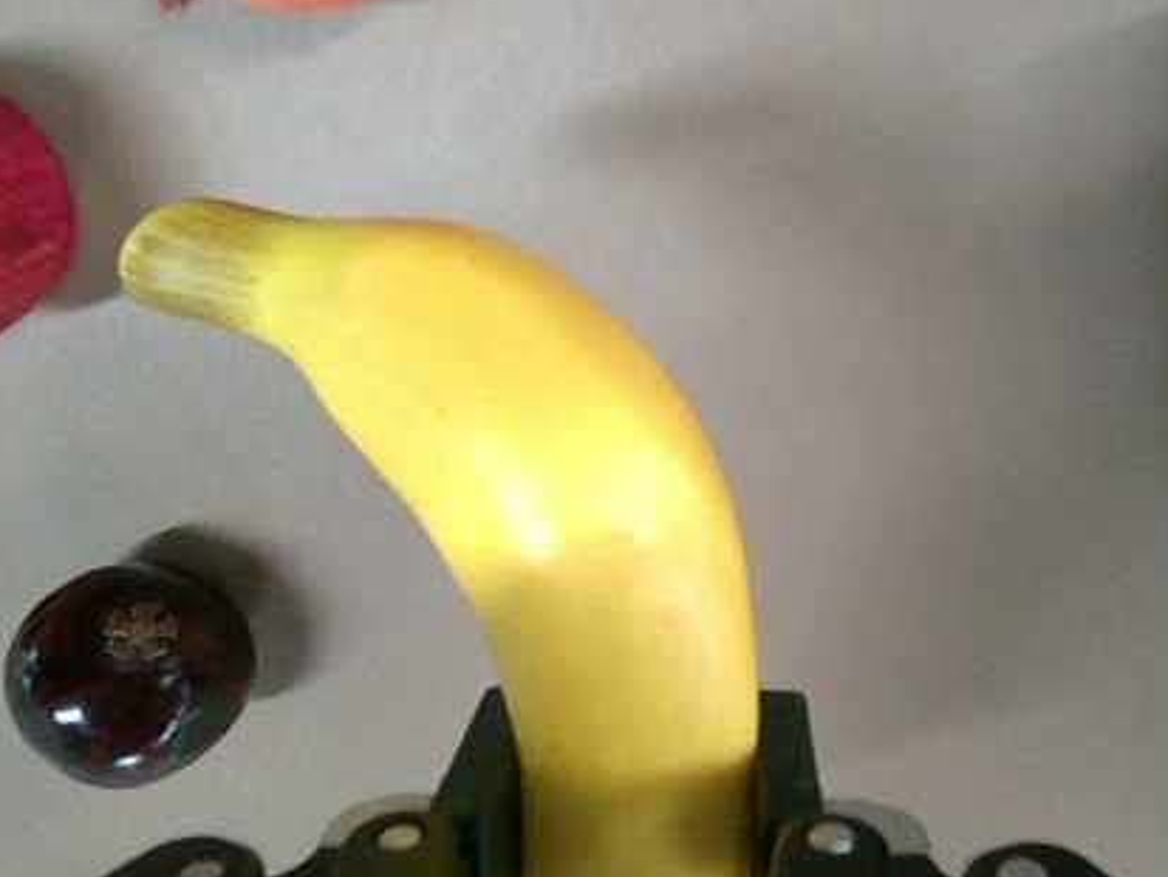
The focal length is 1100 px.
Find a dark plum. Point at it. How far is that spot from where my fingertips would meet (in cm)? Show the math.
Where the fingertips would meet: pixel (641, 788), depth ~ 16.4 cm
Dark plum: pixel (134, 671), depth ~ 28.5 cm
Forward = object depth - fingertip depth = 28.5 - 16.4 = 12.1 cm
Right of the fingertips ~ -14.1 cm
Down from the fingertips ~ 1.6 cm
Distance = sqrt(forward**2 + right**2 + down**2) = sqrt(12.1**2 + (-14.1)**2 + 1.6**2) = 18.6 cm
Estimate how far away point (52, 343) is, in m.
0.311
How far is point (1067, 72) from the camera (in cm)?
26.8
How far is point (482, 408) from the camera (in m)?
0.130
